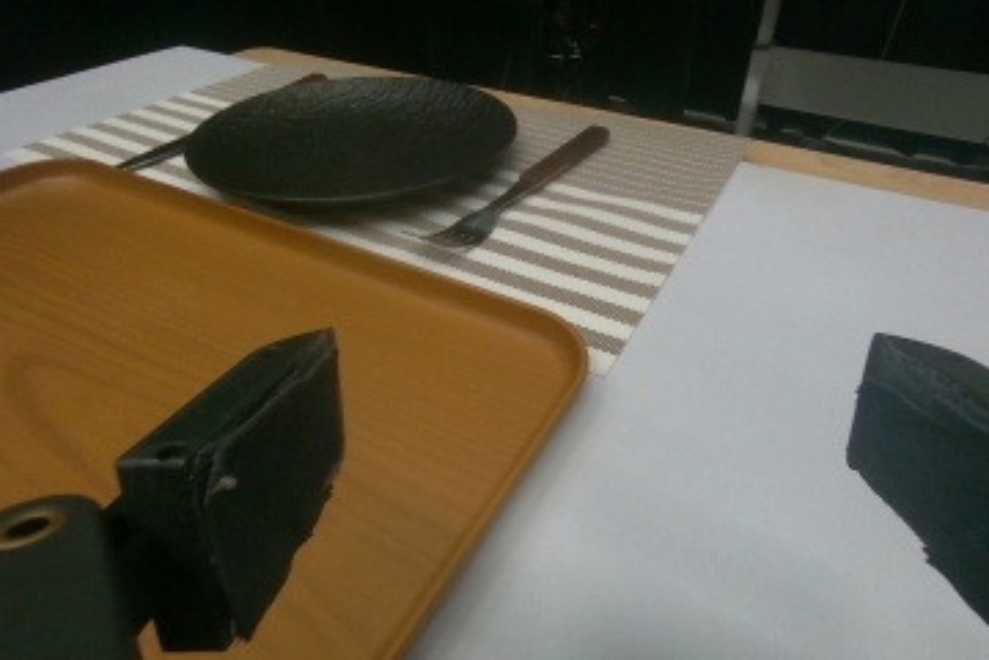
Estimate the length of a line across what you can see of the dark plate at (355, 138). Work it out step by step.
Real span ≈ 20.5 cm
Opposite edges: (188, 156), (516, 123)
Span in the image = √((516 − 188)² + (156 − 123)²) = 330 px
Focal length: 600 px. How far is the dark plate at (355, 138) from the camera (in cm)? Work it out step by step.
Depth = focal length × real span ÷ span in the image = 600 × 20.5 ÷ 330 = 37.3 cm
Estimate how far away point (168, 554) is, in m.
0.061
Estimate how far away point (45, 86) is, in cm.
51.6
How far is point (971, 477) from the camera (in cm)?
6.9
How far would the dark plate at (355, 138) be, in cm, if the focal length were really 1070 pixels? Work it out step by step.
Depth = focal length × real span ÷ span in the image = 1070 × 20.5 ÷ 330 = 66.5 cm
